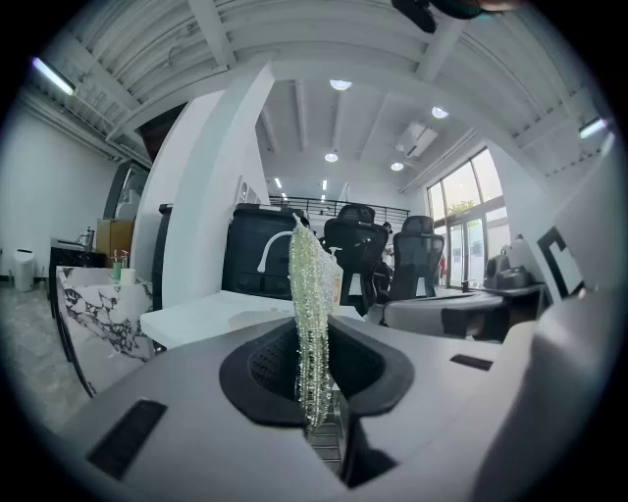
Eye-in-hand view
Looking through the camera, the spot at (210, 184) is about 583 millimeters away.
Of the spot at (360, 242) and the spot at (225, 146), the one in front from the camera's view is the spot at (225, 146).
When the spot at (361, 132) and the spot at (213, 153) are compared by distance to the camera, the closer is the spot at (213, 153).
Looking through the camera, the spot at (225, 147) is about 615 millimeters away.
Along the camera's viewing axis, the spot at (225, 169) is 667 millimeters out.
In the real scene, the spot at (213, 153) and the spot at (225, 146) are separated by 75 millimeters, point to point.
